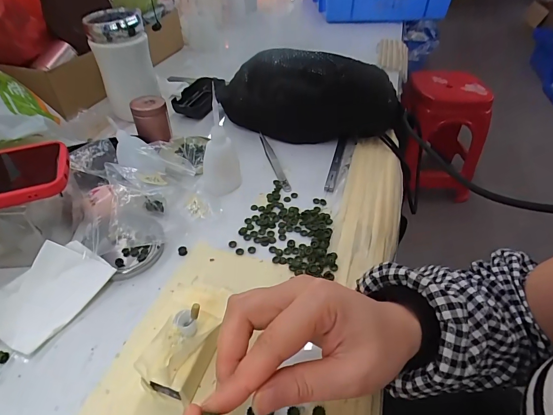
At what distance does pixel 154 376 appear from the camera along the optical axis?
21.9 cm

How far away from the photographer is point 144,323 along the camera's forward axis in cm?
28.7

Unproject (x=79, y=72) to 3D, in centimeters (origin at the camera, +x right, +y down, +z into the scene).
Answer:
(-28.9, -19.8, 49.9)

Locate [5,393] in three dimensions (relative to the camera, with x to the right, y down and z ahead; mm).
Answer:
(-195, 134, 245)

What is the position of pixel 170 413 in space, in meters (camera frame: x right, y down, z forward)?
(-0.073, 0.143, 0.237)

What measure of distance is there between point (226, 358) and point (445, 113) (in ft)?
4.72

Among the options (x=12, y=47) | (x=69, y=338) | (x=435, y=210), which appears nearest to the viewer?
(x=69, y=338)

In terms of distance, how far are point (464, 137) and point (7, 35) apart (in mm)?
1785

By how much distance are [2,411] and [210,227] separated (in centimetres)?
21.2

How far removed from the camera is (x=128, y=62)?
0.48 m

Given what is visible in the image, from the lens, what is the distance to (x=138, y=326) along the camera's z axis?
284 millimetres

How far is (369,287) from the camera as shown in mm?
283

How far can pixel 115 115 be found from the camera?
530mm

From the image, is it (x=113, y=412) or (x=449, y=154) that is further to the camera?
(x=449, y=154)

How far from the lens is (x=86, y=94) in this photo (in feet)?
1.74

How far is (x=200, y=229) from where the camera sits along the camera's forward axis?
0.36 m

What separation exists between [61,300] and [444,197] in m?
1.61

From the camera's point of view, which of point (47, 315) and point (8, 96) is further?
point (8, 96)

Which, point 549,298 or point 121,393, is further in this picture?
point 549,298

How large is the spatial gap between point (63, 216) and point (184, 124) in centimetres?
26.1

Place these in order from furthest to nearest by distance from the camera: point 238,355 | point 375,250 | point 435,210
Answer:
point 435,210 > point 375,250 > point 238,355

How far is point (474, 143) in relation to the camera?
1.40m

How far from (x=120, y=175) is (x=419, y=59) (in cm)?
251.5
